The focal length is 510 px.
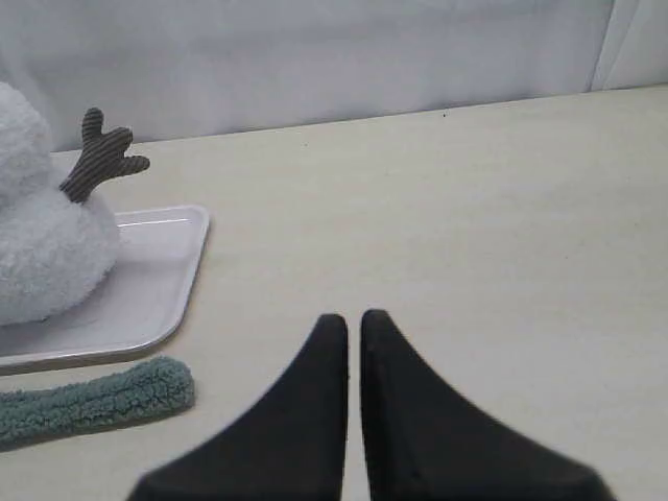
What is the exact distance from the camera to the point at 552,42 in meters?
0.659

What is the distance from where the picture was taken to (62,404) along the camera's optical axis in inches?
13.19

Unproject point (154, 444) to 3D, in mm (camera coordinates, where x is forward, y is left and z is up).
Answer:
(310, 106, -128)

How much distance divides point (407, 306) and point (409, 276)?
0.118 feet

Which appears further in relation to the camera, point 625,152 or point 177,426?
point 625,152

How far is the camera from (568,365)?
0.339m

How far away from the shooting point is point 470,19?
641 mm

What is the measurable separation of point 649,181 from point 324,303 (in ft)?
1.147

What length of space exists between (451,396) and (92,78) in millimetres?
701

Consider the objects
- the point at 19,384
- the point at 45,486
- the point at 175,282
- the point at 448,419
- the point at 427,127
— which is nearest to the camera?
the point at 448,419

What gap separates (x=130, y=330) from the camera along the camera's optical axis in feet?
1.262

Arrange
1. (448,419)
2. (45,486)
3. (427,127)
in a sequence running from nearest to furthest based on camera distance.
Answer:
(448,419) → (45,486) → (427,127)

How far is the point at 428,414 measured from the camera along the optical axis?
0.072 meters

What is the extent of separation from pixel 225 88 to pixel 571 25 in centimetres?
44.4

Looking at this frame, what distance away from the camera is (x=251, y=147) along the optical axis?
2.128ft

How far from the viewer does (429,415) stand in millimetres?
72

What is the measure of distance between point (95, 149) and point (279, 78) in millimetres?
343

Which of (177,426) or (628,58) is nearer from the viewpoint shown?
(177,426)

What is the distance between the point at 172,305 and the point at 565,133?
1.567 ft

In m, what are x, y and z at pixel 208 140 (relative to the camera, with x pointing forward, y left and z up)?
(0.678, 0.164, 0.117)

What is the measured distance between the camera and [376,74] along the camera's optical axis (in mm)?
680

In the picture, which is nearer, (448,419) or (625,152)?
(448,419)

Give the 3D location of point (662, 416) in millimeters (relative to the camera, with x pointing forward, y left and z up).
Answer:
(304, -193, -110)
